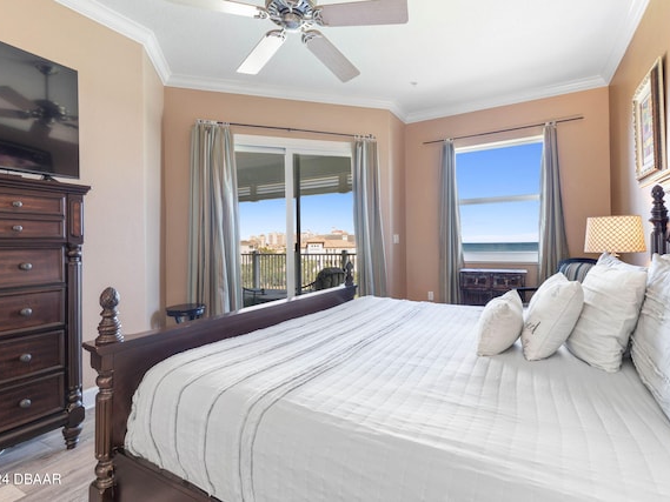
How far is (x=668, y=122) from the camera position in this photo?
209cm

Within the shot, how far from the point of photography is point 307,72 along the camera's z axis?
11.6ft

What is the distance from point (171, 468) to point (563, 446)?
1.09 metres

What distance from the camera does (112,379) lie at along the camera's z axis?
1.21 m

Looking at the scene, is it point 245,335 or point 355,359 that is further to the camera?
point 245,335

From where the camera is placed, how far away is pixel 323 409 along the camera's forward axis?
0.92 m

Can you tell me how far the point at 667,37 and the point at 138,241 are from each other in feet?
12.8

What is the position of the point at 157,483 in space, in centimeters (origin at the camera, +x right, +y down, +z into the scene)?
(-56, 73, 112)

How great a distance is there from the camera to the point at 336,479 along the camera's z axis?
2.66ft

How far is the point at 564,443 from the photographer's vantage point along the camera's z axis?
29.5 inches

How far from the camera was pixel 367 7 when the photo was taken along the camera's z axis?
184cm

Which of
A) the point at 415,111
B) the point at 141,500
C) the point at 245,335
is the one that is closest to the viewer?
the point at 141,500

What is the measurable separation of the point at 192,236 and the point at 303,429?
304cm

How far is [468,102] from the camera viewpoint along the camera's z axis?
4277mm

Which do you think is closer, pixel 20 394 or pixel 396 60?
pixel 20 394

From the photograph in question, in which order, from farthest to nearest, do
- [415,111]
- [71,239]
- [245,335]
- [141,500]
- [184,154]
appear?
1. [415,111]
2. [184,154]
3. [71,239]
4. [245,335]
5. [141,500]

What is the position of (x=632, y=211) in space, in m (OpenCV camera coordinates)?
(2.58, -0.35, 2.99)

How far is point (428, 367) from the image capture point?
4.11ft

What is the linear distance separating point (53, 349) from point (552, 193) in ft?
14.7

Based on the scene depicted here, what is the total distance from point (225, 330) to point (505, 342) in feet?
3.92

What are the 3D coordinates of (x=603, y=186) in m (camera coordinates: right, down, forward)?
(2.84, -0.69, 3.66)

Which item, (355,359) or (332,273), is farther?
(332,273)

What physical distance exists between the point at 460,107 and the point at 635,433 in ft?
14.1
